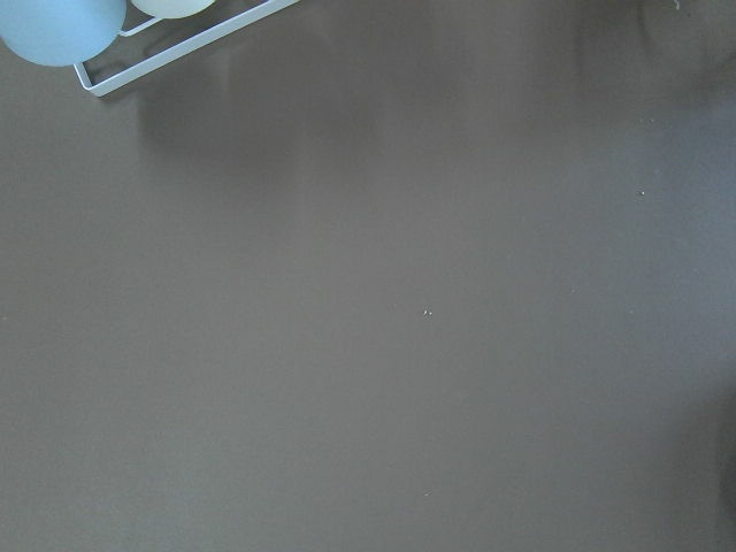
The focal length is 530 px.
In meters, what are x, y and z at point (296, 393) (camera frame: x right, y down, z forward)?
(-0.053, 0.084, 0.392)

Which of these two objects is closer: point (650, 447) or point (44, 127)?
point (650, 447)

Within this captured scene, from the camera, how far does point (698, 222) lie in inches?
14.87

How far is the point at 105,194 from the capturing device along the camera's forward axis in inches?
15.88

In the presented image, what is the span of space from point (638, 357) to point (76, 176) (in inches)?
17.10

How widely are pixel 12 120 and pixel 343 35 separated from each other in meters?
0.262

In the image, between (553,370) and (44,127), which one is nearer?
(553,370)

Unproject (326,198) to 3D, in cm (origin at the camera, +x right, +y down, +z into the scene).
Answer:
(-3.1, -5.9, 39.4)

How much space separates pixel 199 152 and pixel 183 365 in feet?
0.522

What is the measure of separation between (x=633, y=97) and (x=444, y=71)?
0.446ft

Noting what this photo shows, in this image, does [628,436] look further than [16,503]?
No

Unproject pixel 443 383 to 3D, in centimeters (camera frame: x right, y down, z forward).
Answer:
(5.4, 7.5, 38.6)

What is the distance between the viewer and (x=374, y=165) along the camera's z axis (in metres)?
0.392

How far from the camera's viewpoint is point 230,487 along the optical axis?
0.393 metres

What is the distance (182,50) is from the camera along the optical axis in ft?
1.307

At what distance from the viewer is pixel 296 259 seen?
394 millimetres

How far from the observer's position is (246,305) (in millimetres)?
395

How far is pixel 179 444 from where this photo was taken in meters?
0.396

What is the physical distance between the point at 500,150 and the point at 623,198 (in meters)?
0.094

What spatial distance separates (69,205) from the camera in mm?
405

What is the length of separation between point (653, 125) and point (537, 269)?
0.132 m
